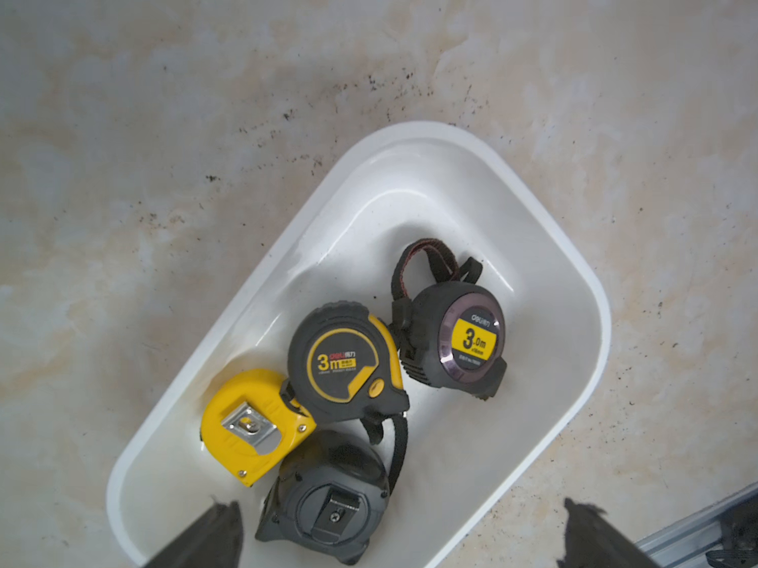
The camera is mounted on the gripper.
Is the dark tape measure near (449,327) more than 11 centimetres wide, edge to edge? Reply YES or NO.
NO
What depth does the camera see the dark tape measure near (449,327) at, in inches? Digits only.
7.0
